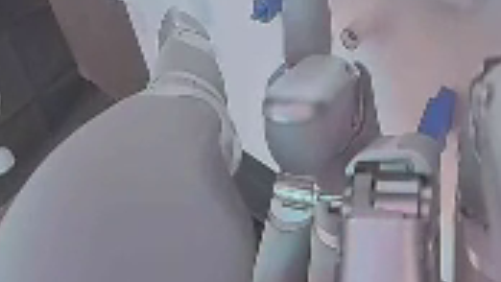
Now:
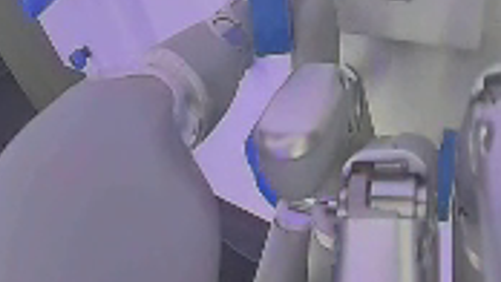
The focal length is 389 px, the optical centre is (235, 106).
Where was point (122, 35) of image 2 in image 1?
out of view
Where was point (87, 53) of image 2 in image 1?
out of view
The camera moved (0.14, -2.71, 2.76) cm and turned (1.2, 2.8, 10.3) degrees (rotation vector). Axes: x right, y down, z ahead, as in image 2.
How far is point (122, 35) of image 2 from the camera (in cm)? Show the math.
Match in image 1: out of view, so can't triangulate
Estimated depth ≈ 23.7 cm
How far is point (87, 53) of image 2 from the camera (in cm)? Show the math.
Match in image 1: out of view, so can't triangulate
Estimated depth ≈ 28.0 cm
